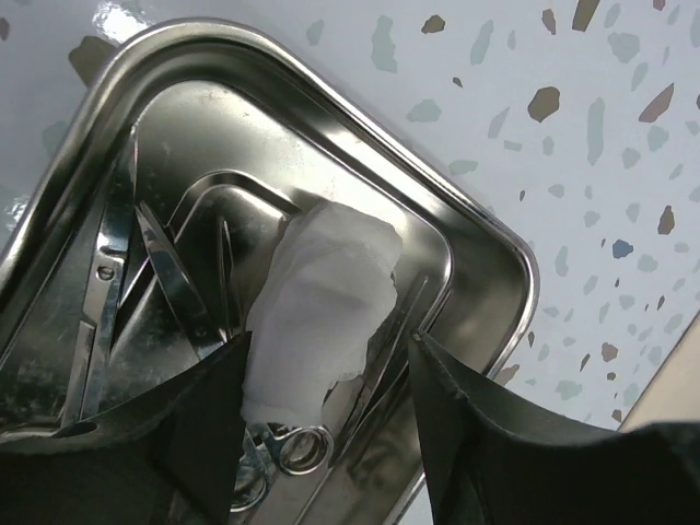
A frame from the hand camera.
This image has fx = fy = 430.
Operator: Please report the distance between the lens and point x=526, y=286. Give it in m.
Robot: 0.160
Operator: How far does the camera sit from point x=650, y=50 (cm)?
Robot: 20.7
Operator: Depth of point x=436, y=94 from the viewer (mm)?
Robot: 169
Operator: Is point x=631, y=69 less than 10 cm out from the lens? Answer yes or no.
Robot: no
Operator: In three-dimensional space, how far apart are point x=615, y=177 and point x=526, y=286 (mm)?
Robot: 112
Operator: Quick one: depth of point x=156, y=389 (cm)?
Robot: 9.4
